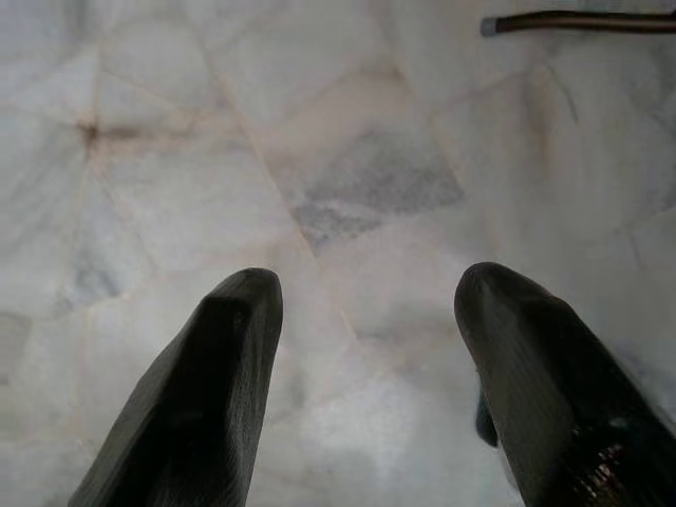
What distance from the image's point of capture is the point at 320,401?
2.190 feet

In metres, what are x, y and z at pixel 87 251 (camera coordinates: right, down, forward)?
(-0.422, -0.005, 0.701)

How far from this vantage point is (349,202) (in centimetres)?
67.5

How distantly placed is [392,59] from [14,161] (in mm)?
669

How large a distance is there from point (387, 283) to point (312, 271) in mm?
119

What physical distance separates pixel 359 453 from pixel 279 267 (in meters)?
0.32

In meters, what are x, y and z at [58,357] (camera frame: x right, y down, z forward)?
(-0.470, 0.170, 0.701)

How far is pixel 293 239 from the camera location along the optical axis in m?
0.68

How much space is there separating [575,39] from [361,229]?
0.55 m

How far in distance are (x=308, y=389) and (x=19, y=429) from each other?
0.49 meters

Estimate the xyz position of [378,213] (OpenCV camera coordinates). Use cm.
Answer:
(5.7, -6.4, 67.2)

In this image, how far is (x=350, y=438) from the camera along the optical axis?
66.4 cm

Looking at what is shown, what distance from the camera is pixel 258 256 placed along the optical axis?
680 mm

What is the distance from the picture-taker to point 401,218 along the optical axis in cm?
67.0

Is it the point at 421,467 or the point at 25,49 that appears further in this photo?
the point at 25,49

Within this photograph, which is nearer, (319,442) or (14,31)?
(319,442)

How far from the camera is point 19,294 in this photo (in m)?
0.71

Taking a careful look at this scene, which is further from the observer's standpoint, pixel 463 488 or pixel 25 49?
pixel 25 49

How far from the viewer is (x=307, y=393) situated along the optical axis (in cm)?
66.9

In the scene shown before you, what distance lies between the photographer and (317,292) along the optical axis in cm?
67.4

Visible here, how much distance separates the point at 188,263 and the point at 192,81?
301mm
